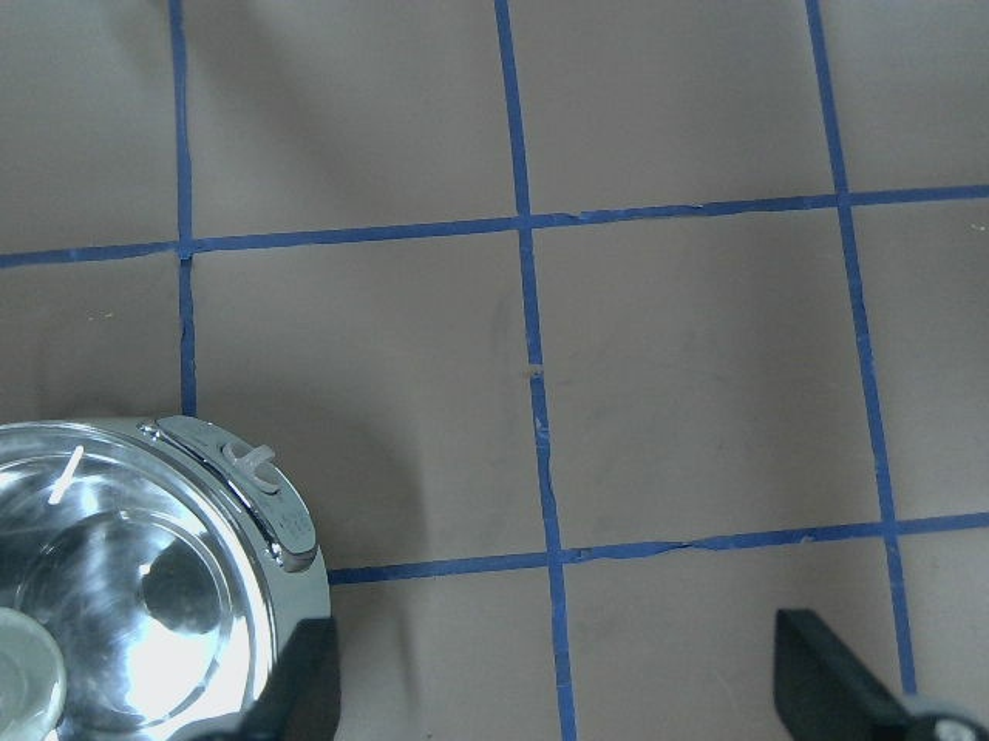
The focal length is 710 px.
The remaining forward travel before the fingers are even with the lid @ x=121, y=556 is 27.5 cm.
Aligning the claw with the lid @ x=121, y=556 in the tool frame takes 24.5 cm to the left and 8.2 cm down.
